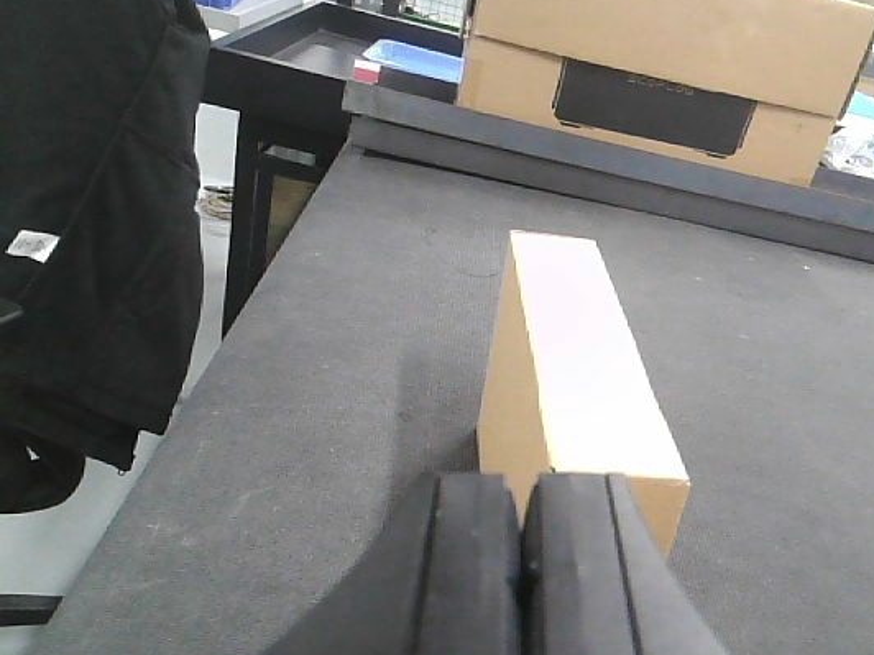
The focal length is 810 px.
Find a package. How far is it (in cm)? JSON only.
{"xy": [621, 41], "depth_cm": 96.8}
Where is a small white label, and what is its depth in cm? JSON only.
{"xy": [35, 247], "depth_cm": 81.0}
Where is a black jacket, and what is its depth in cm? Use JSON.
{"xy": [104, 35], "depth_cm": 82.6}
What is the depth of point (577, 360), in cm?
36.7
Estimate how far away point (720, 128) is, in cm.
103.0
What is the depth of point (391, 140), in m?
1.008
